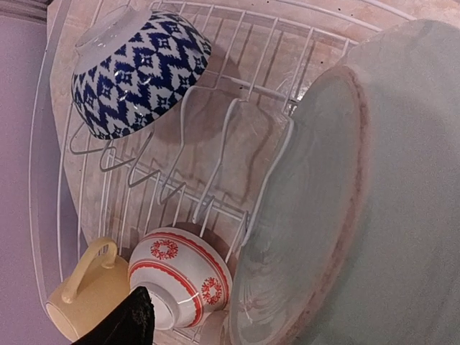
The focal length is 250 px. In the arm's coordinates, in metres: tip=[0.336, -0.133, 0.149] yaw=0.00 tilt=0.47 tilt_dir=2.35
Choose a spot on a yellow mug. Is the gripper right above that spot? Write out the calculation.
Yellow mug: at (96, 287)
Where the gripper would land: (284, 209)
Gap right in the image: about -0.177 m
Gap up in the image: about -0.081 m
Image right, in the arm's axes = (cos(yaw), sin(yaw)) = (cos(0.00), sin(0.00)) = (1.000, 0.000)
Image up, in the arm's axes = (-sin(yaw), cos(yaw)) = (0.000, 1.000)
Move = gap right * image right + gap up * image up = -0.177 * (1.000, 0.000) + (-0.081) * (0.000, 1.000) = (-0.177, -0.081) m
Goal = tip + move = (0.336, -0.133) + (-0.177, -0.081) = (0.159, -0.214) m
Length of the move = sqrt((-0.177)^2 + (-0.081)^2) = 0.195 m
Lined up (within 0.02 m)? 0.195 >= 0.02, so no
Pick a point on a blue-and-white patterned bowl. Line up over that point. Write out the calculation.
Blue-and-white patterned bowl: at (141, 59)
Where the gripper would land: (284, 209)
Gap right in the image: about -0.063 m
Gap up in the image: about 0.112 m
Image right, in the arm's axes = (cos(yaw), sin(yaw)) = (cos(0.00), sin(0.00)) = (1.000, 0.000)
Image up, in the arm's axes = (-sin(yaw), cos(yaw)) = (0.000, 1.000)
Move = gap right * image right + gap up * image up = -0.063 * (1.000, 0.000) + 0.112 * (0.000, 1.000) = (-0.063, 0.112) m
Goal = tip + move = (0.336, -0.133) + (-0.063, 0.112) = (0.273, -0.021) m
Length of the move = sqrt((-0.063)^2 + 0.112^2) = 0.129 m
Lined up to begin with (within 0.02 m)? 0.129 >= 0.02, so no
